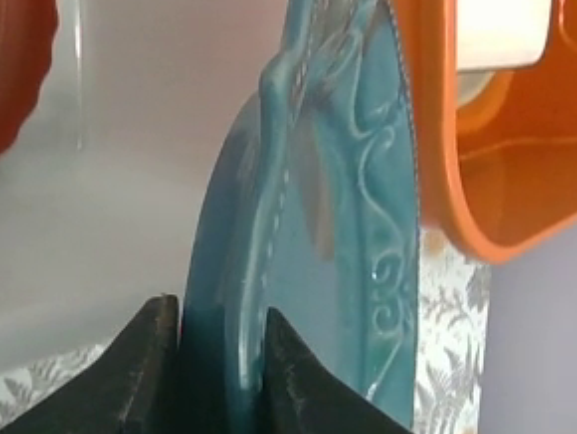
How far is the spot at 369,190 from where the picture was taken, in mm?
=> about 196 millimetres
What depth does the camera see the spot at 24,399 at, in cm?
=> about 37.1 centimetres
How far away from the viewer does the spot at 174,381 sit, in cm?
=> about 12.3 centimetres
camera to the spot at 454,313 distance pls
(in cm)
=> about 70.9 centimetres
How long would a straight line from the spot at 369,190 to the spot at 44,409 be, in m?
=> about 0.121 metres
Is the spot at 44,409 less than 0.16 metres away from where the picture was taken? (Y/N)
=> Y
